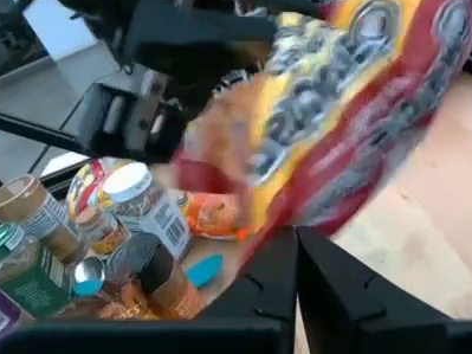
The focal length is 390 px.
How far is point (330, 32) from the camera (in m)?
0.129
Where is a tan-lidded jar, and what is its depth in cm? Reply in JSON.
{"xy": [21, 203], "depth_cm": 41.3}
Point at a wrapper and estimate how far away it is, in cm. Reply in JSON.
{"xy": [303, 139], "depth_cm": 11.7}
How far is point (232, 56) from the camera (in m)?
0.172
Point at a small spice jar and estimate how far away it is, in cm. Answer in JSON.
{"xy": [30, 274], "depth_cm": 36.0}
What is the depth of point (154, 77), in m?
0.195
